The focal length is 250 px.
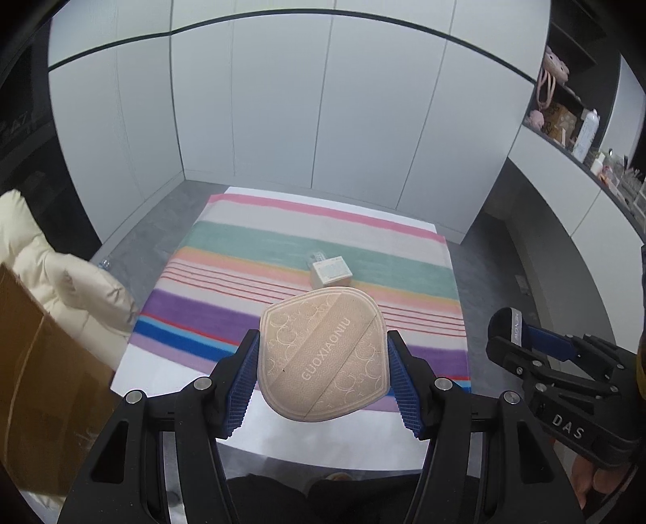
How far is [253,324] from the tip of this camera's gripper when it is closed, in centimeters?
26.0

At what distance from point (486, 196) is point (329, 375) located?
133.0 centimetres

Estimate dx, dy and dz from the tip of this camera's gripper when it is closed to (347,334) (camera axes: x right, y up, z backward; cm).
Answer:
(1.2, 0.6, 2.0)

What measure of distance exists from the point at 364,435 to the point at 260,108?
51.63 inches

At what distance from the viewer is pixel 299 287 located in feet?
1.379

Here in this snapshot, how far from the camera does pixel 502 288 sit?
1117mm

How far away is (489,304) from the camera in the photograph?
3.394 ft

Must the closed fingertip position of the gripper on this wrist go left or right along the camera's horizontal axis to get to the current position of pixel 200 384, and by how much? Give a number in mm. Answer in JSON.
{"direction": "left", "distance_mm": 40}

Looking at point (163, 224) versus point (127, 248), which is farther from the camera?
point (163, 224)

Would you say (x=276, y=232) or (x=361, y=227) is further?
(x=361, y=227)

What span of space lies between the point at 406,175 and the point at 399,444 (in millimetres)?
1145

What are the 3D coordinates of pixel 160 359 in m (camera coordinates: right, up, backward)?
(-0.243, -0.133, -0.301)

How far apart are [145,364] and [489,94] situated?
1.386 m

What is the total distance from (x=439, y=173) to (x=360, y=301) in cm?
118.3

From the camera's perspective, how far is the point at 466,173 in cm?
98.9

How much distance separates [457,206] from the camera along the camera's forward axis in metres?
1.133

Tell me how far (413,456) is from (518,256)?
5.575 ft

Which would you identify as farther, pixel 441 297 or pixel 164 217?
pixel 164 217

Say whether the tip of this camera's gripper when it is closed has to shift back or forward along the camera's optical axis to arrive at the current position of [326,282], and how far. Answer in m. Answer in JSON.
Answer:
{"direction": "forward", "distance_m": 0.239}

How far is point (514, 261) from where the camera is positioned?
1.288 meters

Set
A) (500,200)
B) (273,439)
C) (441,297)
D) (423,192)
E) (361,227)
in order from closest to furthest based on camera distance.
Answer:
(273,439) → (441,297) → (361,227) → (423,192) → (500,200)

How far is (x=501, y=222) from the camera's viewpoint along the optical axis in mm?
1581

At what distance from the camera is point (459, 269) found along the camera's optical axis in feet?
3.838

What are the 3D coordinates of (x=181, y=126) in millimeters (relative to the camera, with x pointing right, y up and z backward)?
(-850, 886, -1140)

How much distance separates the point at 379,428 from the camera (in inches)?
11.11

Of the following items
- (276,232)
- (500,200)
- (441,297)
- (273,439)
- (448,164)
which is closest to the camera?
(273,439)

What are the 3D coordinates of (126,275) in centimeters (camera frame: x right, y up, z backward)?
(-92.2, -1.3, -90.9)
